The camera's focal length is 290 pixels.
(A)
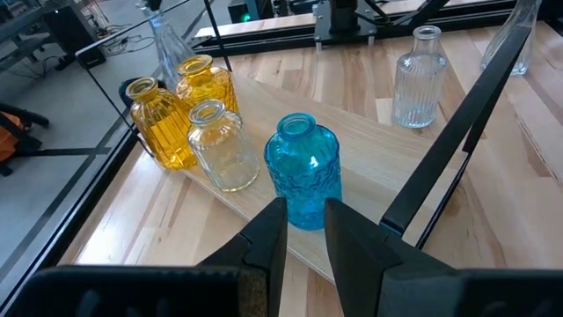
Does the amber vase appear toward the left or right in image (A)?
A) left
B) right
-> A
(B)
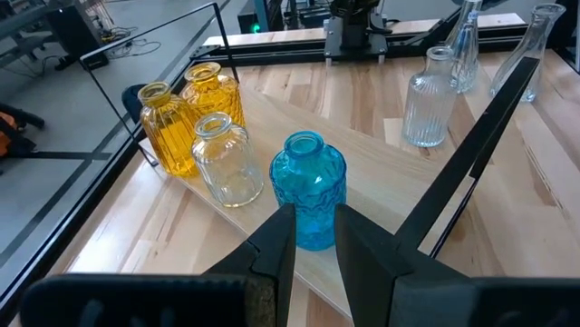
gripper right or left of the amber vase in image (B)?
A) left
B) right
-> B
